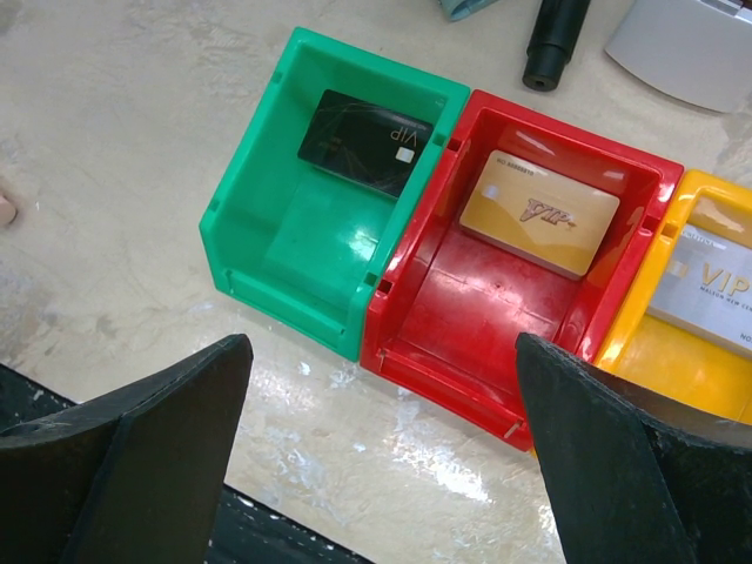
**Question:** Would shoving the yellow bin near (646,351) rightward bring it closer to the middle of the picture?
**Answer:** No

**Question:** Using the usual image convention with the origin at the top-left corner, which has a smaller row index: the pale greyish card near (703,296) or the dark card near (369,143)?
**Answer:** The dark card

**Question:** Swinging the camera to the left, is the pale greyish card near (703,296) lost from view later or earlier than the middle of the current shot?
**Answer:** Earlier

